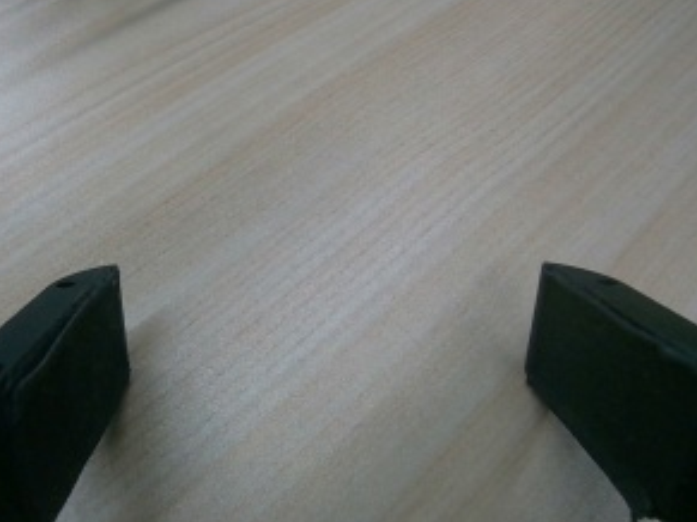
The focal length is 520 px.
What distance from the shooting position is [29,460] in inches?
2.29

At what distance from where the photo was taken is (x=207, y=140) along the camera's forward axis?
128 millimetres

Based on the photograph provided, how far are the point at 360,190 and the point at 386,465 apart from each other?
0.06 meters

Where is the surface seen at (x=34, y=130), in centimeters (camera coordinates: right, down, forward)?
(-8.0, -3.4, 12.3)

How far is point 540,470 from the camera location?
10.1 centimetres

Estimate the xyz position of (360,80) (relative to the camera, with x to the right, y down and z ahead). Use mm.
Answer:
(3, -50, 143)

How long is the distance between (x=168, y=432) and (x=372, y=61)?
0.11 meters

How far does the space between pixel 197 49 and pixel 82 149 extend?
4.5 cm

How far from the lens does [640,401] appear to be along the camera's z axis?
7.2cm

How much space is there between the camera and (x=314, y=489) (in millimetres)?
94

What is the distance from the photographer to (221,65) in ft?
0.46

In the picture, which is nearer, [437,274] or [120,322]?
[120,322]

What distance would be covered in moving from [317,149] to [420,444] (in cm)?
7.2

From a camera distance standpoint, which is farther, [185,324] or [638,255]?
[638,255]

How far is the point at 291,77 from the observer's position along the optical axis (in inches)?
5.54

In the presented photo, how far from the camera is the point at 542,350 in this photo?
0.302 feet

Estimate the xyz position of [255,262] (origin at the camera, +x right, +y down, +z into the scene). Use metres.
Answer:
(-0.021, 0.000, 0.113)

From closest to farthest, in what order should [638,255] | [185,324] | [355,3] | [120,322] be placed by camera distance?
[120,322]
[185,324]
[638,255]
[355,3]

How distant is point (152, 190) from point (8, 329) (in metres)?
0.06

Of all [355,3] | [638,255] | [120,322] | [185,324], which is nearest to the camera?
[120,322]

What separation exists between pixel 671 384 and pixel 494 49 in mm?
116

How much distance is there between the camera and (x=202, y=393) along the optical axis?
9.9 cm
